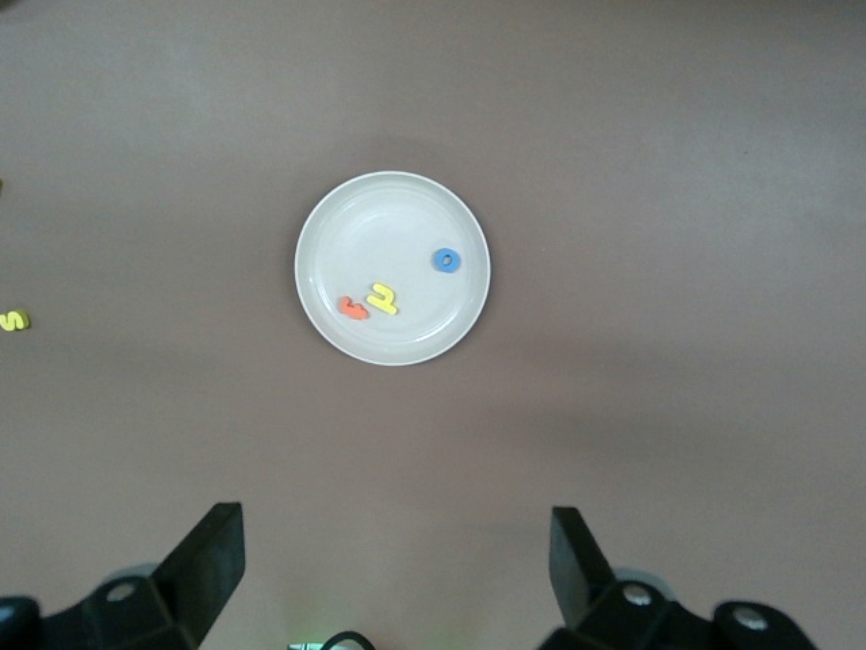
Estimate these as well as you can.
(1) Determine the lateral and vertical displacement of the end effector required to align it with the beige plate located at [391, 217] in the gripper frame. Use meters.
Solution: The gripper should go 0.031 m to the left and 0.128 m up.
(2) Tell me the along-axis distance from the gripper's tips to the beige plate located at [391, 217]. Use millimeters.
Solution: That'd be 392 mm.
